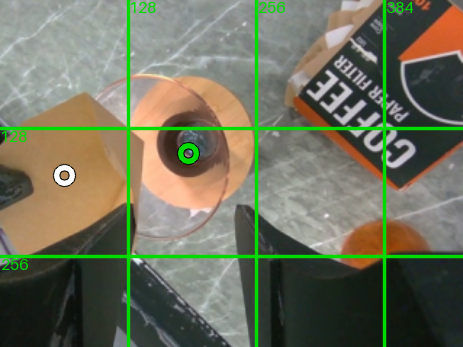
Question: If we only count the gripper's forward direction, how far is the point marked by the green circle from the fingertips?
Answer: 4.9 in

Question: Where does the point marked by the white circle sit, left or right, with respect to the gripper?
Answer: left

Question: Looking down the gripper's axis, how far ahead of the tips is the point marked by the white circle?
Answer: 0.8 in

